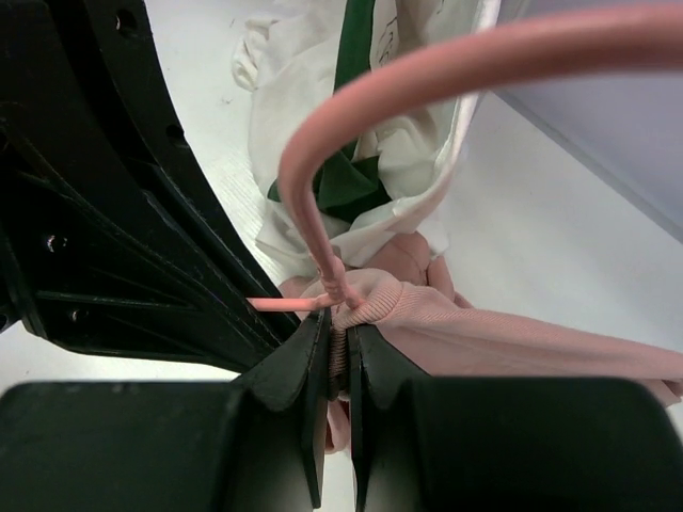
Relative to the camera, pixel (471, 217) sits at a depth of 53 cm.
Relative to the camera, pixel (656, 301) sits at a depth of 52 cm.
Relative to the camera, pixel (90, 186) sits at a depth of 10 cm.
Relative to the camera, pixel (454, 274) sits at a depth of 51 cm.
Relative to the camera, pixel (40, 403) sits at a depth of 3 cm.
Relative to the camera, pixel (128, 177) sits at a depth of 11 cm.
